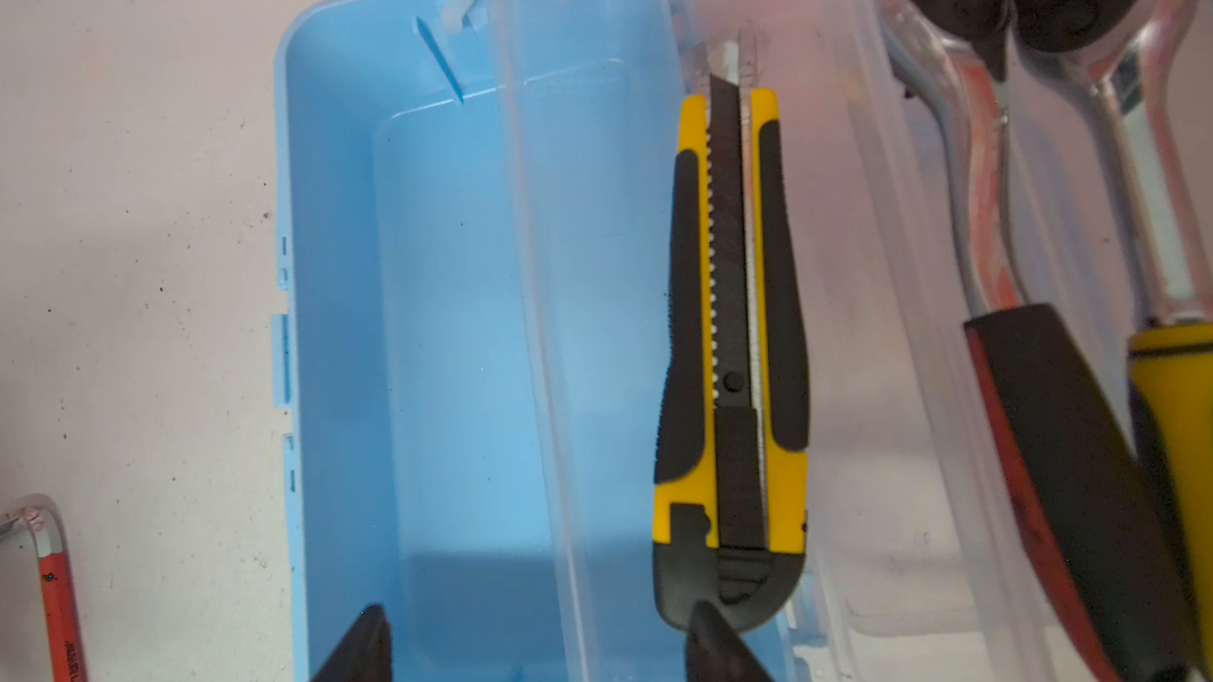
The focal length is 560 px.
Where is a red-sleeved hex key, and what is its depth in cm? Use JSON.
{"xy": [60, 649], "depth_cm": 27.9}
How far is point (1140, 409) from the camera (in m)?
0.107
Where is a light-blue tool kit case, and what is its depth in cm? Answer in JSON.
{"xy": [436, 338], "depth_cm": 26.6}
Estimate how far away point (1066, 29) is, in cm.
11.6
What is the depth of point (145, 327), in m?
0.308
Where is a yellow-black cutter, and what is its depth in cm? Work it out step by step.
Location: (727, 355)
Endpoints: (670, 350), (806, 354)
Apparent span = sqrt((806 - 670)**2 + (354 - 350)**2) = 136 px
Physical span ~ 3.5 cm
Distance from the camera = focal length * physical span / apparent span = 560 * 3.5 / 136 = 14.4 cm
